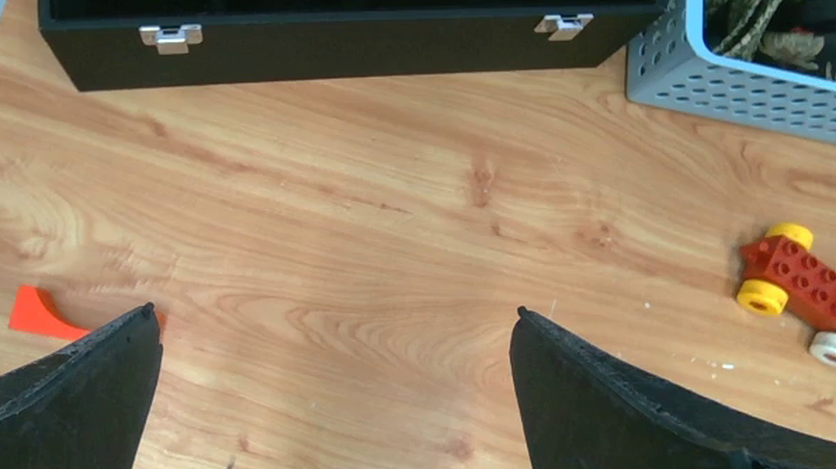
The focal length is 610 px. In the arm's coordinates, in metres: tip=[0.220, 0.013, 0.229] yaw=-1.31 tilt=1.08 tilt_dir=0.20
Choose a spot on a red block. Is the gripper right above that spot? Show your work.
Red block: pixel (779, 263)
Going straight down, the gripper lands at: (285, 343)
Error right in the picture ≈ 0.318 m
Error up in the picture ≈ 0.057 m
Picture right, in the arm's axes = (cos(yaw), sin(yaw)) = (cos(-1.31), sin(-1.31)) = (0.258, -0.966)
Picture up, in the arm's axes = (-sin(yaw), cos(yaw)) = (0.966, 0.258)
Move = error right * picture right + error up * picture up = 0.318 * (0.258, -0.966) + 0.057 * (0.966, 0.258) = (0.137, -0.292) m
New position = tip + move = (0.220, 0.013) + (0.137, -0.292) = (0.357, -0.279) m
Distance to move = sqrt(0.137^2 + (-0.292)^2) = 0.323 m
Lined up (within 0.02 m)? 0.323 >= 0.02, so no
